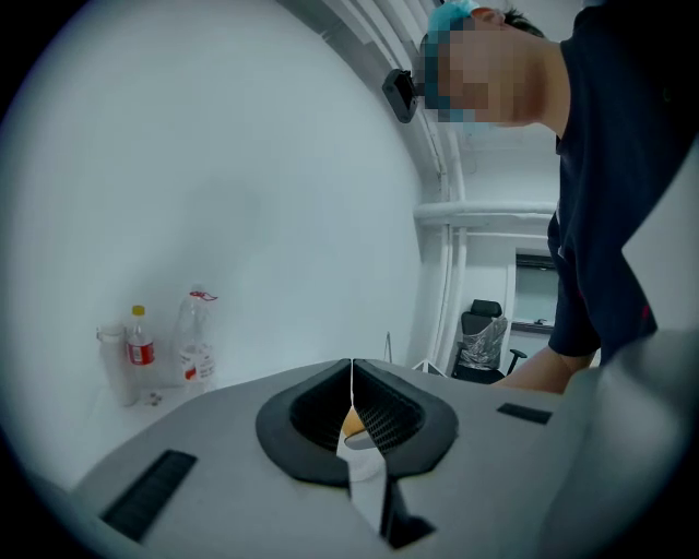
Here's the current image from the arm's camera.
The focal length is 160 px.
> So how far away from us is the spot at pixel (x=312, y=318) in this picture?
0.70 m
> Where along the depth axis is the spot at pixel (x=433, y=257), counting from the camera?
2.00 m
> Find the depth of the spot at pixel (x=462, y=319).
1.59 m
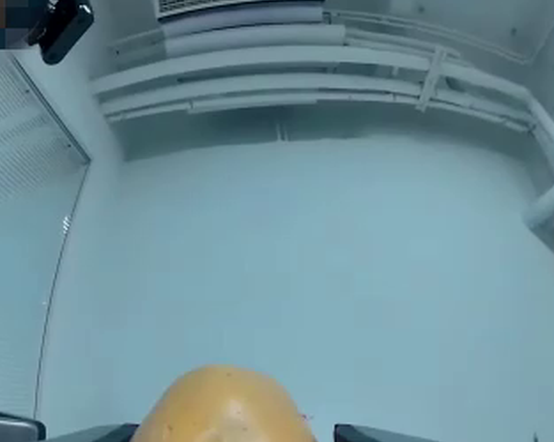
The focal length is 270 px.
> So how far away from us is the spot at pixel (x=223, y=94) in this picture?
1.71 m
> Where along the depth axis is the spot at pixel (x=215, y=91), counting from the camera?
1.65 m
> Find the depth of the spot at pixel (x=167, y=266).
1.36 m
